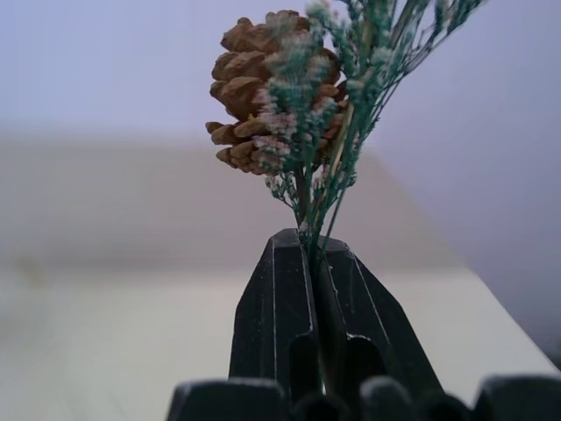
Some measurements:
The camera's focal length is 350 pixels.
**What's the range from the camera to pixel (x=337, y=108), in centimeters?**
7.9 cm

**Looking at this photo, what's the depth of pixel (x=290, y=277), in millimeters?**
71 mm

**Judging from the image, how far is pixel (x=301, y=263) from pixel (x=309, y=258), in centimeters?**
0.6 cm

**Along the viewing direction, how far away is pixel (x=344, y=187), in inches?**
3.2 in

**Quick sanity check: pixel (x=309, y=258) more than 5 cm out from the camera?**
Yes

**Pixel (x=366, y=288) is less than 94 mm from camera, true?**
Yes

